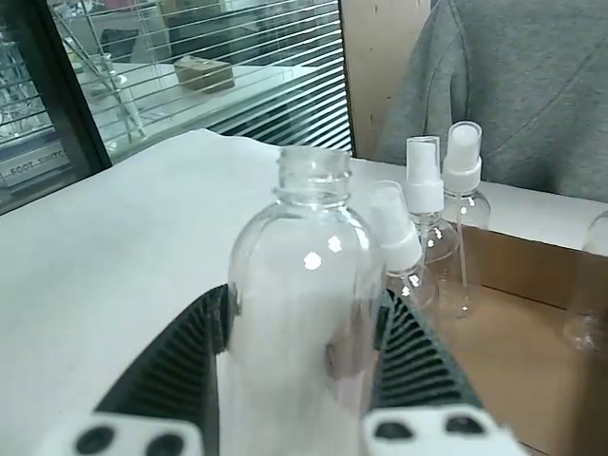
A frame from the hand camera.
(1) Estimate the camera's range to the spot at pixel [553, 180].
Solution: The camera is 44.9 centimetres from the spot at pixel [553, 180].
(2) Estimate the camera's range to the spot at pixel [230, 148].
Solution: The camera is 66.9 centimetres from the spot at pixel [230, 148].
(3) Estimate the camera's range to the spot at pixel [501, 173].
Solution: The camera is 48.7 centimetres from the spot at pixel [501, 173].
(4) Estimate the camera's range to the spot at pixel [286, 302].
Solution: The camera is 11.3 centimetres from the spot at pixel [286, 302].
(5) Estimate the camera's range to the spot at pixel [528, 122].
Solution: The camera is 43.8 centimetres from the spot at pixel [528, 122].
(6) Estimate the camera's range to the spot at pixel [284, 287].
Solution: The camera is 11.2 centimetres from the spot at pixel [284, 287].
